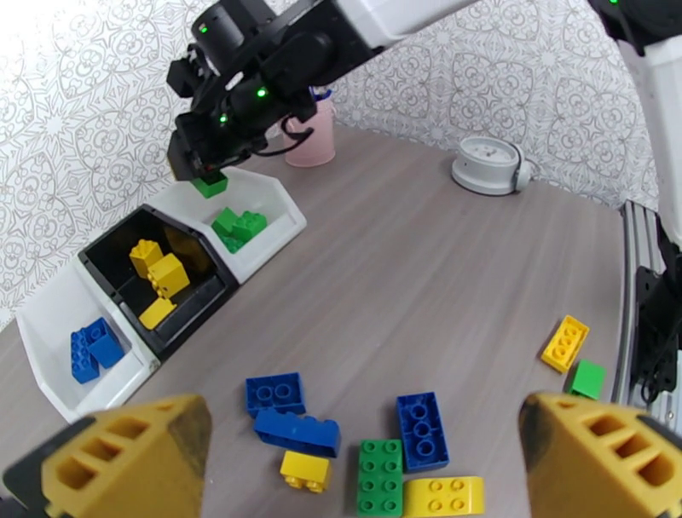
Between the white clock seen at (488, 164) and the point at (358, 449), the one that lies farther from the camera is the white clock seen at (488, 164).
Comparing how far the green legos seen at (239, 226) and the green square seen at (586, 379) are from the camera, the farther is the green legos.
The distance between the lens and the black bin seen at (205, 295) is 33.2 cm.
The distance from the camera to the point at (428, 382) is 29.6 cm.
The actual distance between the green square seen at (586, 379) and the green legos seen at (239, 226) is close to 41.6 cm.
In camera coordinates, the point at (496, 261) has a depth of 41.3 cm.
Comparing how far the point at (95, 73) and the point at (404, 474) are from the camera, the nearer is the point at (404, 474).
